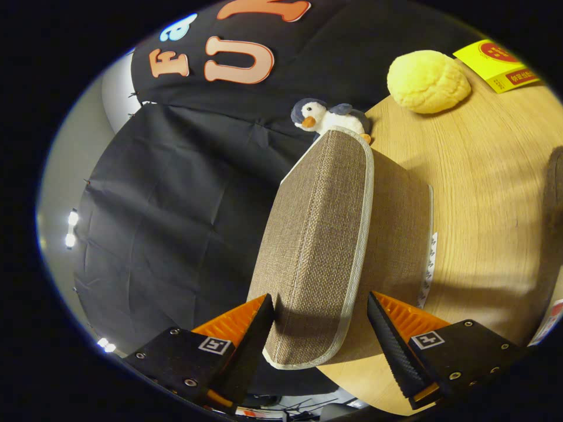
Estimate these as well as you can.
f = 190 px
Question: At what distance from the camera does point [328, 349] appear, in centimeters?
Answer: 11 cm

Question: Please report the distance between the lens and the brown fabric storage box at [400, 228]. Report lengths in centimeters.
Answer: 17 cm

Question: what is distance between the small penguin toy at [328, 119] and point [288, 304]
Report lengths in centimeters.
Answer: 45 cm

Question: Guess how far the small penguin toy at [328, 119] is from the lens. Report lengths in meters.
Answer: 0.41 m

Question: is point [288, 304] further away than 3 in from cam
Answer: yes

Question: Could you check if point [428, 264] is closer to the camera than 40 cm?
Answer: yes

